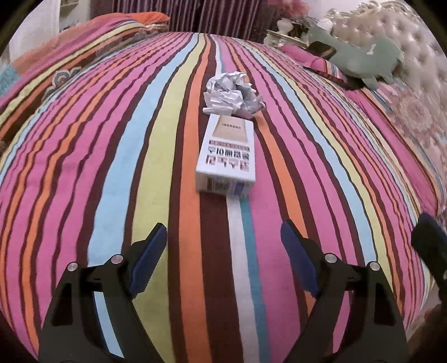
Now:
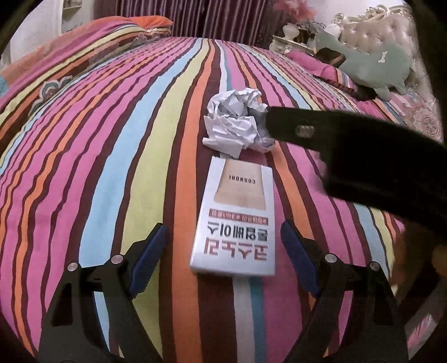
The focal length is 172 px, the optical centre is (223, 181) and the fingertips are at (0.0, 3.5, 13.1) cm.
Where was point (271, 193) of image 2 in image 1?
[252, 138]
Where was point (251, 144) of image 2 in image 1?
[238, 109]
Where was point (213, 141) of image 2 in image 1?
[211, 109]
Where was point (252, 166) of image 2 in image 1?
[238, 119]
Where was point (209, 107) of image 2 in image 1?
[208, 85]
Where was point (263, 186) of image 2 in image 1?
[246, 131]
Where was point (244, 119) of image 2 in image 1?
[233, 92]
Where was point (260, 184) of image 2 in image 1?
[244, 129]
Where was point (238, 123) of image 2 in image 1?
[229, 94]
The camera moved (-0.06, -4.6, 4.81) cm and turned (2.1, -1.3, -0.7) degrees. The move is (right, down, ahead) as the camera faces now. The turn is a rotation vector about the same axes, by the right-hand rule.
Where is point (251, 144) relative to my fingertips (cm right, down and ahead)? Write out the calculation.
Same point in image 1: (238, 109)
Lens distortion: too large to triangulate
Depth by eye ≈ 14.3 cm
Right of the camera = (x - centre x) * depth / focal length = (251 - 223) * 14.3 / 172 = 2.3 cm
Down from the camera = (y - centre y) * depth / focal length = (144 - 181) * 14.3 / 172 = -3.1 cm
Offset = (right, down, depth) - fingertips = (2.3, -3.1, 14.3) - (0.0, 3.5, 13.1) = (2.3, -6.6, 1.2) cm
Is that point where the fingertips would close? no
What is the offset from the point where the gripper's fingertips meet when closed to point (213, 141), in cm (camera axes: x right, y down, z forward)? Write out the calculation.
Same point in image 1: (211, 109)
Lens distortion: too large to triangulate
Depth by eye ≈ 15.7 cm
Right of the camera = (x - centre x) * depth / focal length = (213 - 223) * 15.7 / 172 = -0.9 cm
Down from the camera = (y - centre y) * depth / focal length = (141 - 181) * 15.7 / 172 = -3.7 cm
Offset = (right, down, depth) - fingertips = (-0.9, -3.7, 15.7) - (0.0, 3.5, 13.1) = (-0.9, -7.2, 2.6) cm
Is that point where the fingertips would close? no
